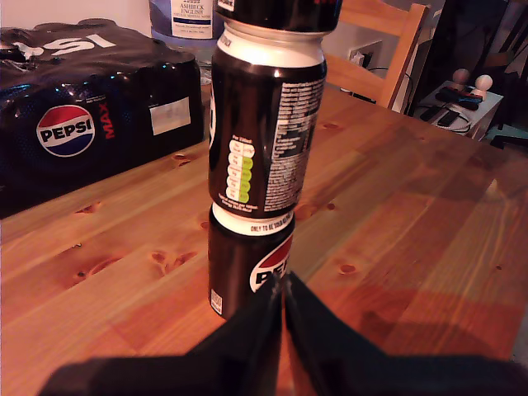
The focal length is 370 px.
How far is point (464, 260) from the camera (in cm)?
40.6
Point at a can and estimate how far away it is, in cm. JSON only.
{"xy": [248, 249], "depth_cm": 25.6}
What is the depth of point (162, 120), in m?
0.485
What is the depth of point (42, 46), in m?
0.478
